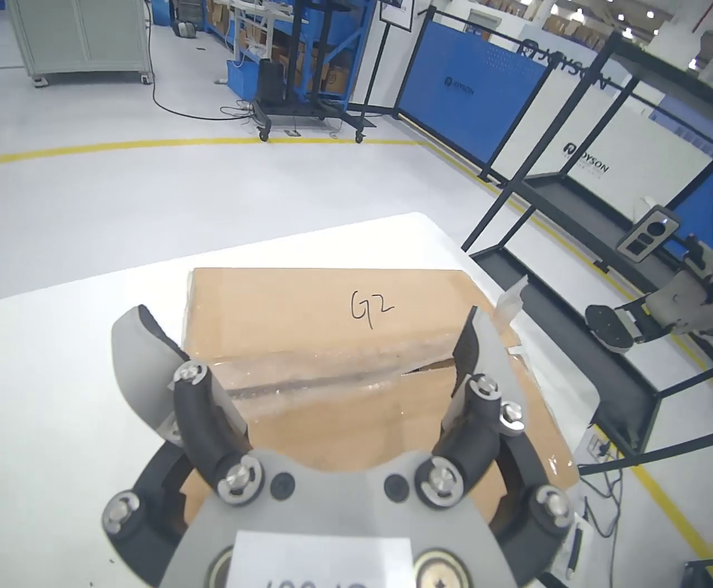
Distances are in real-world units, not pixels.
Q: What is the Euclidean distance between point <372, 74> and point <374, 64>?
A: 3.6 inches
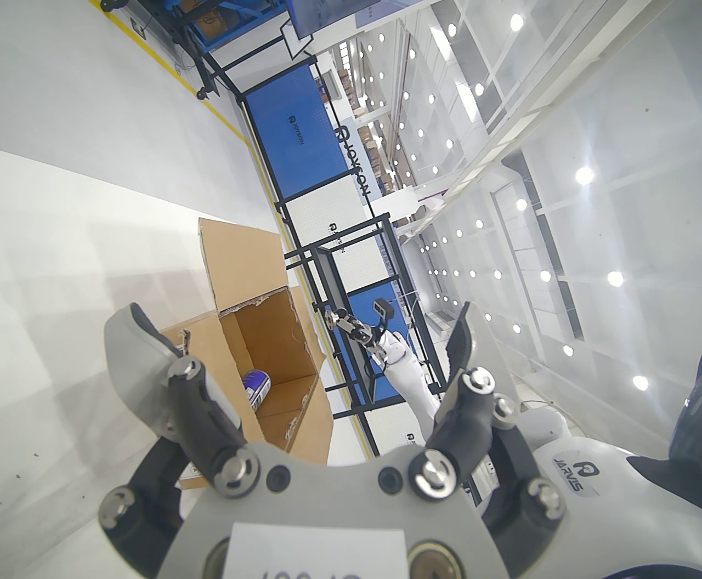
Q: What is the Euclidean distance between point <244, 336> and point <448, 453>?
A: 25.4 inches
